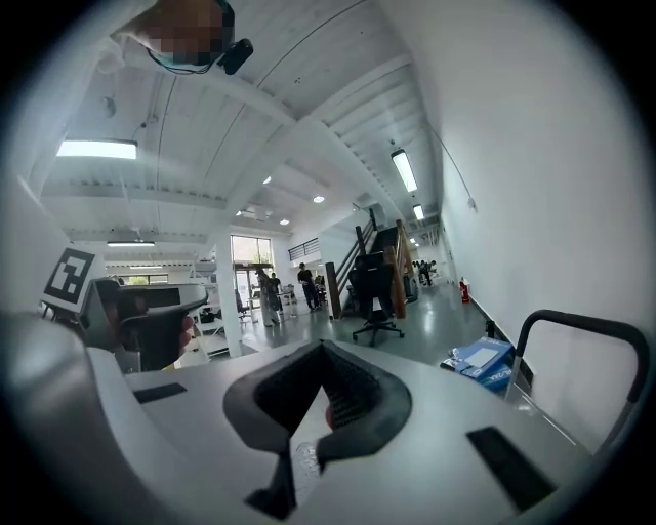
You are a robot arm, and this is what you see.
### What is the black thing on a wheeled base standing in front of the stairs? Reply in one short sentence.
It is an office chair.

### How far is point 182,279 to the chair at 374,290? Use centimetres.
592 centimeters

### Depth of the chair at 374,290 from the viewer? Use centimetres.
162 centimeters

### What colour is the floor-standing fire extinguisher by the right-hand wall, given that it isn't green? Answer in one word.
Red.

### What distance separates point 270,231 from point 296,175? Use centimetres.
278 centimeters

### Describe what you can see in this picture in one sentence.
A fisheye view over a grey surface with a dark gripper in front shows a large, bright white room with a shiny floor, strip lights, a staircase and several people in the background.

